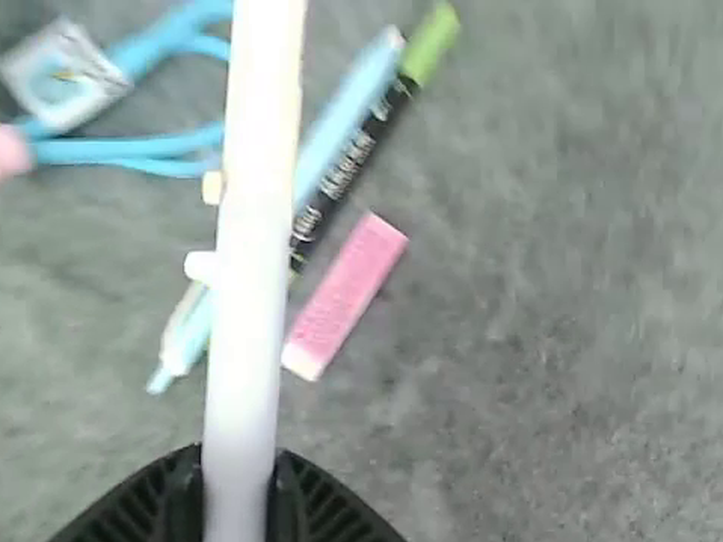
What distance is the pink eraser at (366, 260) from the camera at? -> 22.7 cm.
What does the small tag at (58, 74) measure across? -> 3.1 cm.
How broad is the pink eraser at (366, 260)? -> 1.7 cm.
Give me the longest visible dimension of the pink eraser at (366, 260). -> 5.8 cm.
